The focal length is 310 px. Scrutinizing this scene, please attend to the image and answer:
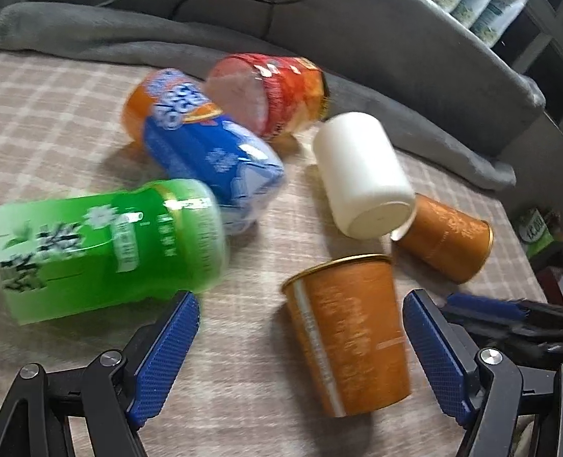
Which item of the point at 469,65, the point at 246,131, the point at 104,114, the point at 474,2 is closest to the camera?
the point at 246,131

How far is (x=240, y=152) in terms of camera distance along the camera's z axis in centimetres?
18.5

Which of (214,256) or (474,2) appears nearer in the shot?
(214,256)

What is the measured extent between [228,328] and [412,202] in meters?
0.171

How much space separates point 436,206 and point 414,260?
0.062 m

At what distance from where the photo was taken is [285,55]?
332 millimetres

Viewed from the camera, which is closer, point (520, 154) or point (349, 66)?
point (349, 66)

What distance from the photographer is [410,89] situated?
0.385 m

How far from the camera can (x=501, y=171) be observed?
1.481 ft

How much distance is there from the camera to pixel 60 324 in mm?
139

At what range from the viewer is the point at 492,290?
320 millimetres

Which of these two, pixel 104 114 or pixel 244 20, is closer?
pixel 104 114

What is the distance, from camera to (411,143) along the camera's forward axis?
0.402 m

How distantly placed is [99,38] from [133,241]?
27.4 cm

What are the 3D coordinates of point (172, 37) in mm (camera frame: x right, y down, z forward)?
(-123, -204, 281)

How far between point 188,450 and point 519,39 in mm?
1690

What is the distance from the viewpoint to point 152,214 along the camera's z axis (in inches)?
5.36

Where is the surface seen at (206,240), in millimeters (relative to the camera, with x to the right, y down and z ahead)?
(-36, 6, 147)

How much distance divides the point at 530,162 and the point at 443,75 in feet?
1.127

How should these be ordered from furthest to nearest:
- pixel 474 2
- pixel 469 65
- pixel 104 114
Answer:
1. pixel 474 2
2. pixel 469 65
3. pixel 104 114

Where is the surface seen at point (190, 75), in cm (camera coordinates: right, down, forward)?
(-10.4, -16.9, 31.0)

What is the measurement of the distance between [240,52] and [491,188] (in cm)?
46.2

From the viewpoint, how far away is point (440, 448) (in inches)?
7.03
